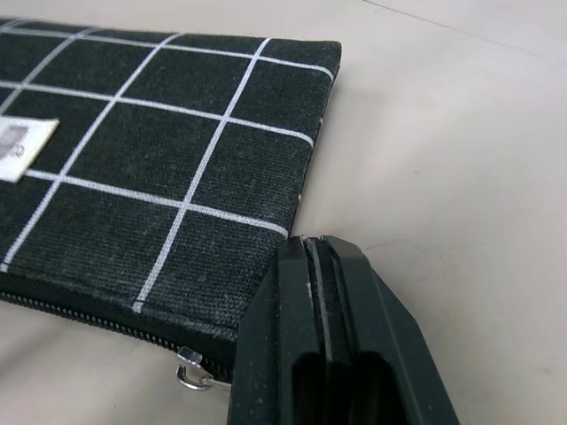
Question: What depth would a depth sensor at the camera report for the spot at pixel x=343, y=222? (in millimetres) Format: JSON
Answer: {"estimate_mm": 117}

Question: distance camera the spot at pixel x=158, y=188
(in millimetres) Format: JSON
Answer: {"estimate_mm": 104}

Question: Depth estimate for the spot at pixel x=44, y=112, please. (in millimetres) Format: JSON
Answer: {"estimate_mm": 126}

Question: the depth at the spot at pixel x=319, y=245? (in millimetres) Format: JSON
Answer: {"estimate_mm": 80}

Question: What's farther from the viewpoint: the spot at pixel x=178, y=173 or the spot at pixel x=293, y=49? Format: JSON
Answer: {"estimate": "spot at pixel x=293, y=49"}

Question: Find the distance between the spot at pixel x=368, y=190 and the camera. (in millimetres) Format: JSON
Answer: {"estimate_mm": 124}

